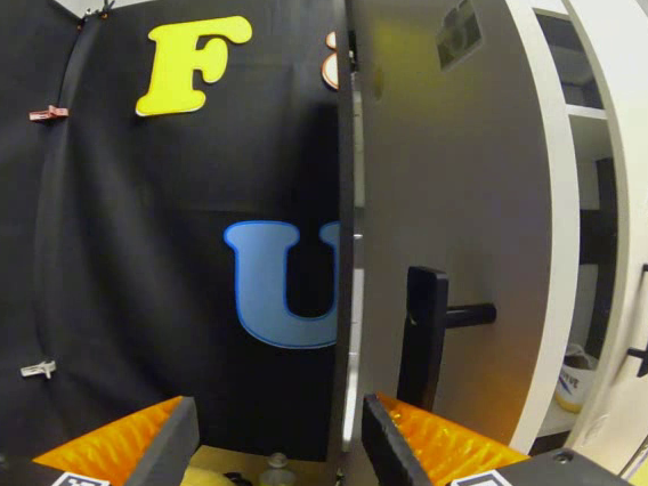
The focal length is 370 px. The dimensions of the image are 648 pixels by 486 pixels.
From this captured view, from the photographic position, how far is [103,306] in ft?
2.494

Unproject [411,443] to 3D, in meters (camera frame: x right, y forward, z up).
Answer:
(0.032, 0.105, -0.078)

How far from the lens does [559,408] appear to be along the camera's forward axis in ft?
1.290

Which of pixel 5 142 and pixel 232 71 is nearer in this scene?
pixel 5 142

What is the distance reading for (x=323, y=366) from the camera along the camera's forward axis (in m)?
0.814

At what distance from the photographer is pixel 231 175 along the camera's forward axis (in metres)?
0.800

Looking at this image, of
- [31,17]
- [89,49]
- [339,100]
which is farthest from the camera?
[89,49]

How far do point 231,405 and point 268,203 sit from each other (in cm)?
57.4

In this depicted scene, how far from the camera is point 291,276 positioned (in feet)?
2.648

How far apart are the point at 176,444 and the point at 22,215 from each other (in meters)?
0.846

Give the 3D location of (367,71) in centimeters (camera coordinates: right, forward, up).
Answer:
(5.2, 34.8, 20.6)

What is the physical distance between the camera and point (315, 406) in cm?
81.5

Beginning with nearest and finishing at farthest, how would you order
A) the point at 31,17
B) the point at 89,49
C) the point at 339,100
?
the point at 339,100
the point at 31,17
the point at 89,49

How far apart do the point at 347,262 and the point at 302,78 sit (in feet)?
2.090

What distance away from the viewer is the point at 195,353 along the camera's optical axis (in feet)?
2.620

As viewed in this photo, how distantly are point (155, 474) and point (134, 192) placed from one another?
839 mm

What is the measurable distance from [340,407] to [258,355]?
0.469 metres

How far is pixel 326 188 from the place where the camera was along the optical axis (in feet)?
2.630

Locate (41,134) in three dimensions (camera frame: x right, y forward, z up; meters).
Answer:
(-0.709, 0.683, 0.314)

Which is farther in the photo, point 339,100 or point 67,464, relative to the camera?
point 339,100

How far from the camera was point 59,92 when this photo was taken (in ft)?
2.390

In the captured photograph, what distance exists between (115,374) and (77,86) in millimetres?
887

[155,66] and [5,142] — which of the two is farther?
[155,66]
